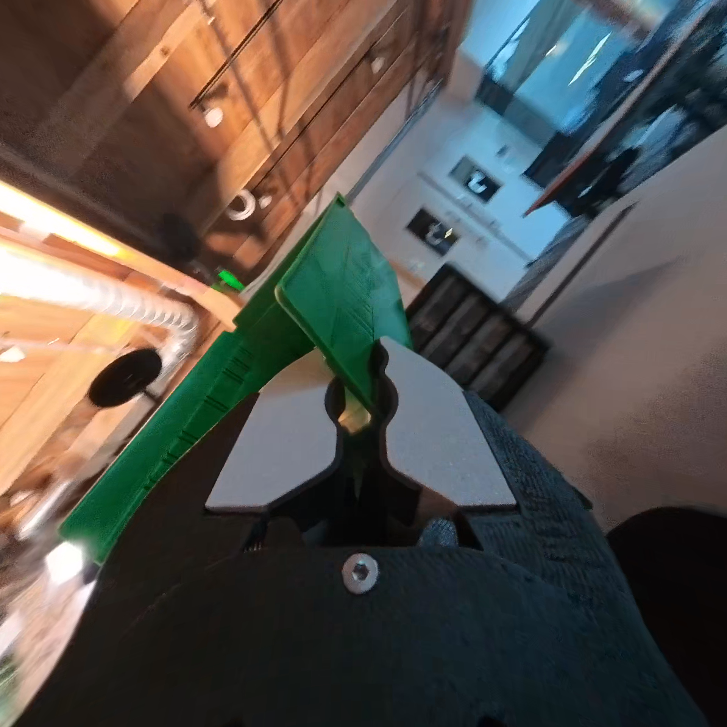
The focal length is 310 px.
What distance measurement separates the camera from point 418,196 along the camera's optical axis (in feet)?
16.245

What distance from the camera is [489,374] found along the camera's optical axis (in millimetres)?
476

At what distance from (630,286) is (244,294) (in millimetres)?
4215

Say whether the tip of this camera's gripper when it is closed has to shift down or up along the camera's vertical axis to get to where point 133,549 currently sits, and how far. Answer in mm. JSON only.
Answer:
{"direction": "down", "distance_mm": 44}

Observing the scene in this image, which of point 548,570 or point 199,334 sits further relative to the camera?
point 199,334

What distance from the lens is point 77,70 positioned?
1863mm

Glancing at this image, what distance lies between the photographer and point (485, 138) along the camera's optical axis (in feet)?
16.231

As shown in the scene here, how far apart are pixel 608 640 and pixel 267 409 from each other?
0.082m

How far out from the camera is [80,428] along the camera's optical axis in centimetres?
345.0

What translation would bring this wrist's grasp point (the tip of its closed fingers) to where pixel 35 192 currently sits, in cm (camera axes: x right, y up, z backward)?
(-179.6, 92.9, -152.7)

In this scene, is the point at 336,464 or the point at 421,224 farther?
the point at 421,224

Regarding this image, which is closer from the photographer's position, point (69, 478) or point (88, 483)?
point (69, 478)

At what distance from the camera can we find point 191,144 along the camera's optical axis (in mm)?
2762

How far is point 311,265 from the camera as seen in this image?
0.407 feet

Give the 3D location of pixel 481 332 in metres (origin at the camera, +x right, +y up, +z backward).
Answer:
(0.185, 0.048, -0.477)

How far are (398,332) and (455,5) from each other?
6.056 metres

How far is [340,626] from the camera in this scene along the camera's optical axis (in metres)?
0.044

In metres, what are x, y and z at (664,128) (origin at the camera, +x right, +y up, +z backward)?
(2.855, 2.231, -2.891)

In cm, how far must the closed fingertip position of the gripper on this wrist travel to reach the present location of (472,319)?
38.3

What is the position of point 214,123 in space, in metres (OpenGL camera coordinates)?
(-1.236, 1.998, -2.537)

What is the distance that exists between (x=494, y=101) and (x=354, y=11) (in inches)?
106.90

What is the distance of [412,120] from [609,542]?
6090mm

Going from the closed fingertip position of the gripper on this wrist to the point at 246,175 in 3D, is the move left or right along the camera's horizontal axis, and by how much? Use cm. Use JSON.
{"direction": "left", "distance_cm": 119.3}

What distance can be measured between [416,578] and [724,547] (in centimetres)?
18.7

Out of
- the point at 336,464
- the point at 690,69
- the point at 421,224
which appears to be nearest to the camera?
the point at 336,464

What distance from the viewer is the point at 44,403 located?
10.064ft

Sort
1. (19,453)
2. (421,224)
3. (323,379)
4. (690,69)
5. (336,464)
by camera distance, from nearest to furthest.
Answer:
(336,464) < (323,379) < (690,69) < (19,453) < (421,224)
